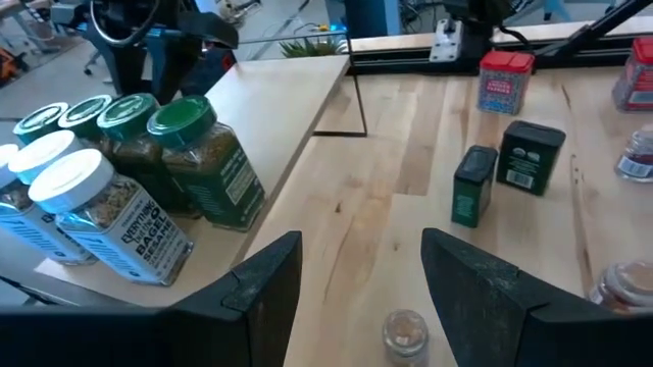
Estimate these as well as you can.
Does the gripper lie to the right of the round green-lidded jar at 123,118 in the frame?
Yes
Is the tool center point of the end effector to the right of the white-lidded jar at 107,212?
Yes
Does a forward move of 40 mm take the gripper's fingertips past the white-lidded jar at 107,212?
No
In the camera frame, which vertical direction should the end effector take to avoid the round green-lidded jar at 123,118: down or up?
Down
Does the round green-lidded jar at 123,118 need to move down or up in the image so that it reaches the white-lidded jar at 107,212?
Down
